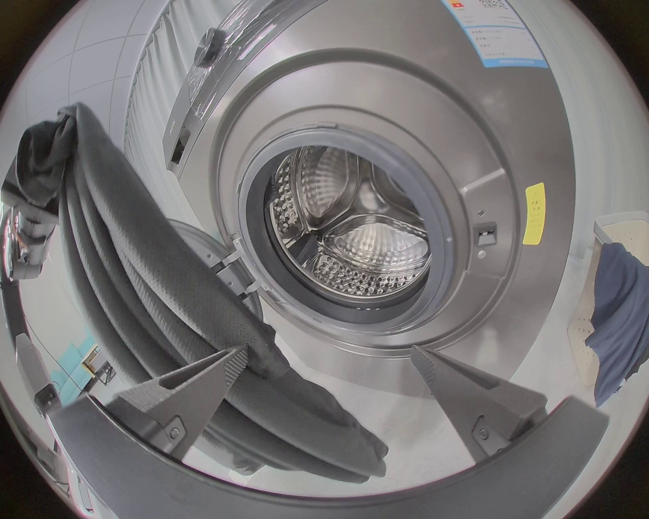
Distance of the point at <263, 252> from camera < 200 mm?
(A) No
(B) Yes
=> A
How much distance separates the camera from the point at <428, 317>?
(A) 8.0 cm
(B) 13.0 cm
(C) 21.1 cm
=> C
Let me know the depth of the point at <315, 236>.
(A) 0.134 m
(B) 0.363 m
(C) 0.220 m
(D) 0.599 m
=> D
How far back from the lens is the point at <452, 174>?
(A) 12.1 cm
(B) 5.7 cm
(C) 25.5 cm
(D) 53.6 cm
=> A
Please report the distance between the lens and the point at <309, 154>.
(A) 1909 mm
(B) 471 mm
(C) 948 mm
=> B
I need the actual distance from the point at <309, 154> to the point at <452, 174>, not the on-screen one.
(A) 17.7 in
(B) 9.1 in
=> A
